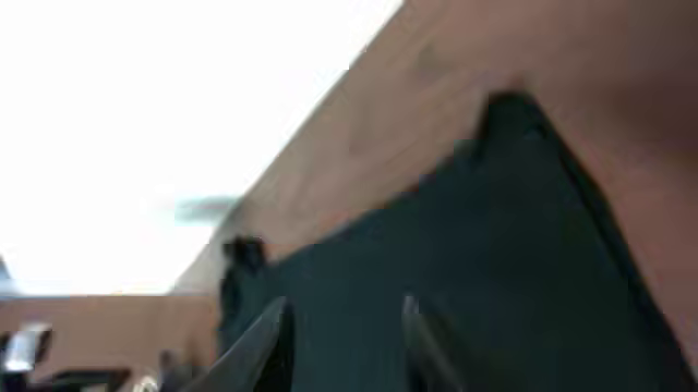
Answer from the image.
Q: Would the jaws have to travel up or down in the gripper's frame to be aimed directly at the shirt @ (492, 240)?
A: Down.
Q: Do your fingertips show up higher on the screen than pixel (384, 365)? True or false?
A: True.
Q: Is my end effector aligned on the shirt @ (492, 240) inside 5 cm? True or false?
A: False.
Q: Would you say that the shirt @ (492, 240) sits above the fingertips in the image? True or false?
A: True.
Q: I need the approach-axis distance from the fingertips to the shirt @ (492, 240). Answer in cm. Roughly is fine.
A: 11 cm.
